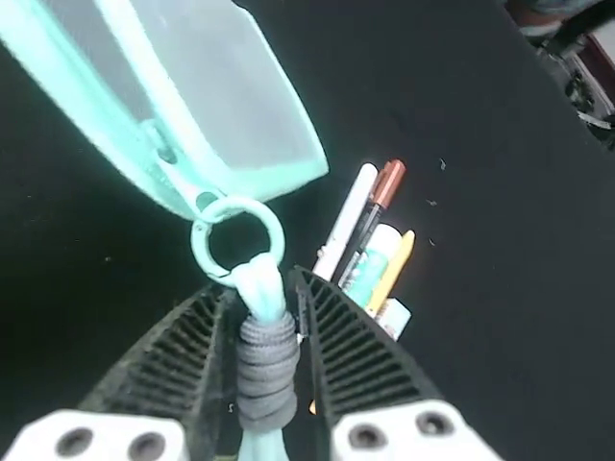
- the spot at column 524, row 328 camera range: 35.1 cm
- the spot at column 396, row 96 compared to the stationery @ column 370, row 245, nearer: the stationery @ column 370, row 245
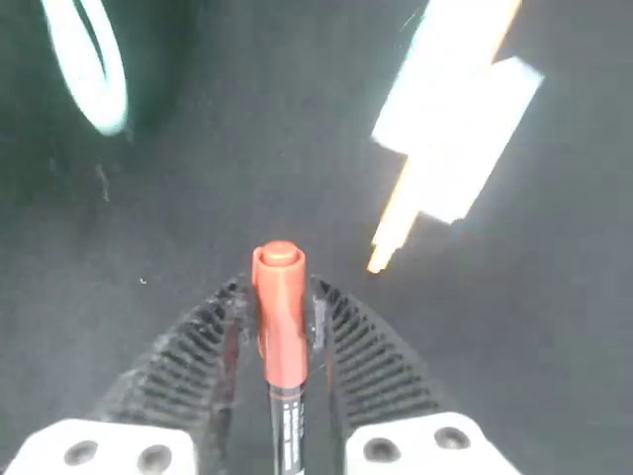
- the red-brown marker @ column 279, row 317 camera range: 12.2 cm
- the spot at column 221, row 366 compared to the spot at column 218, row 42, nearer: the spot at column 221, row 366
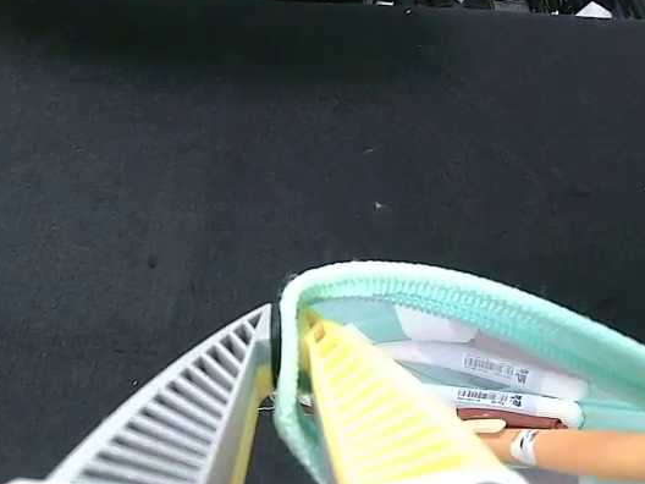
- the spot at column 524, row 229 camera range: 30.0 cm
